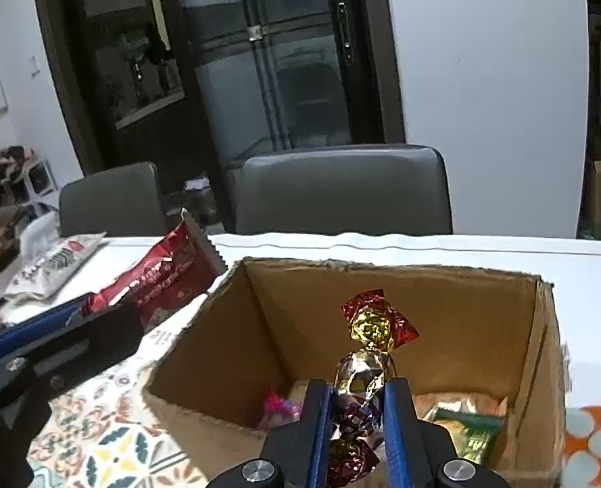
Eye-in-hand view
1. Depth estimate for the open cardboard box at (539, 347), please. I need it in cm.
About 22.4 cm.
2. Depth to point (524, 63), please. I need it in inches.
Its depth is about 40.1 in.
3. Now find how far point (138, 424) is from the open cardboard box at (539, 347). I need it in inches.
~15.5 in
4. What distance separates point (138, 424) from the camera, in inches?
The camera is 15.7 in from point (138, 424).
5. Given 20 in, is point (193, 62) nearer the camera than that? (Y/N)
N
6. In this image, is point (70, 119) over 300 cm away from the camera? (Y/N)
N
